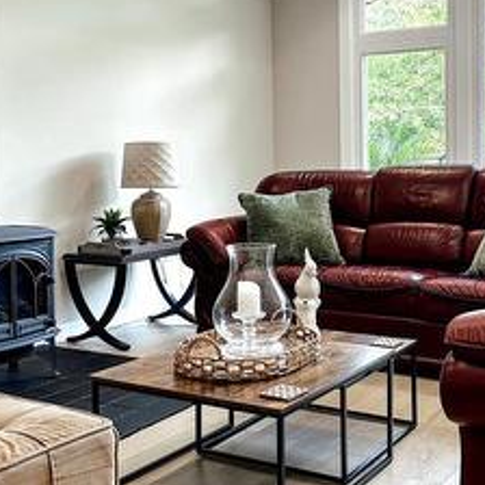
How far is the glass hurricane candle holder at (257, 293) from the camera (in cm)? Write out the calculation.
Endpoints: (251, 243), (251, 357)
Physical size ≈ 36.2 cm
Apparent size = 357 − 243 = 114 px
Focal length ≈ 760 px
Distance from the camera = focal length × physical size ÷ apparent size = 760 × 36.2 ÷ 114 = 241.3 cm
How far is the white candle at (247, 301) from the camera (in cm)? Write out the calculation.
Endpoints: (249, 280), (249, 321)
Physical size ≈ 12.7 cm
Apparent size = 321 − 280 = 41 px
Distance from the camera = focal length × physical size ÷ apparent size = 760 × 12.7 ÷ 41 = 235.4 cm
